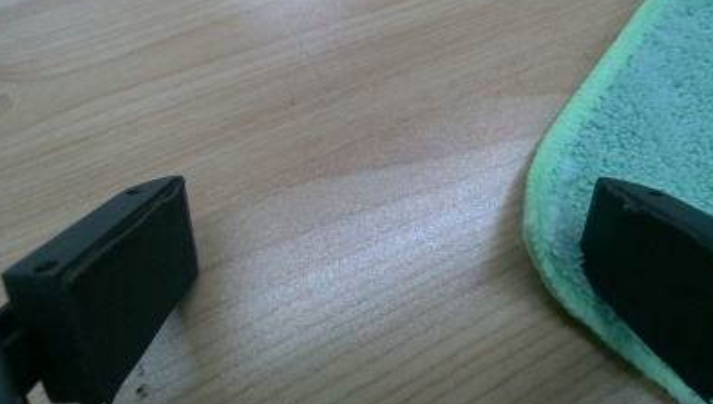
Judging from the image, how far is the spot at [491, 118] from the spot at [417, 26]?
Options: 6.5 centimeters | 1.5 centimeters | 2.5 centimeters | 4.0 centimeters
4.0 centimeters
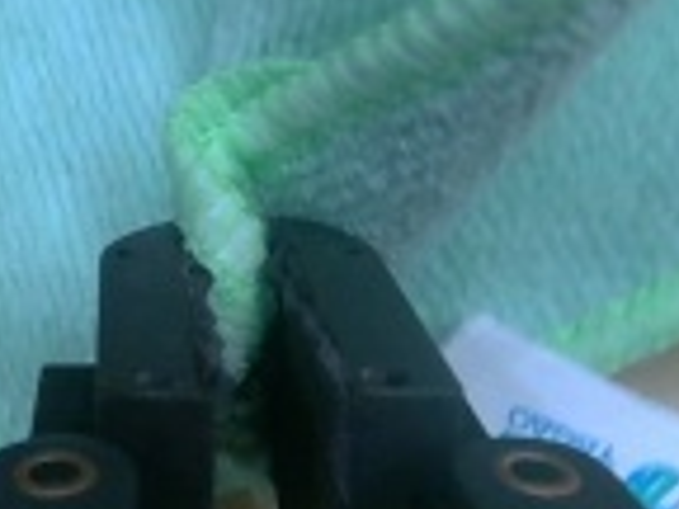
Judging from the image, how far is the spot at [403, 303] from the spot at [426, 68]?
2.1 centimeters.
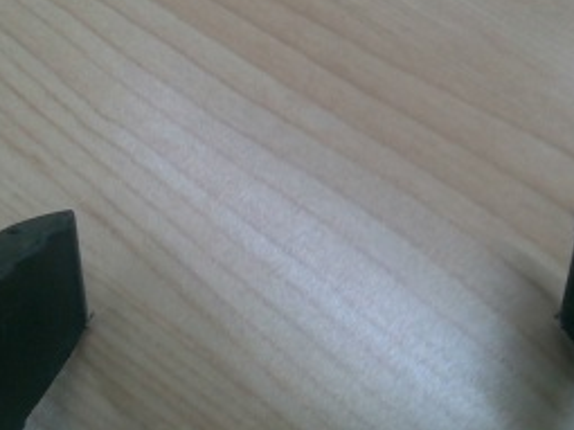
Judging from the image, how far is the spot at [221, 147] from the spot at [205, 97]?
1.5 centimeters.
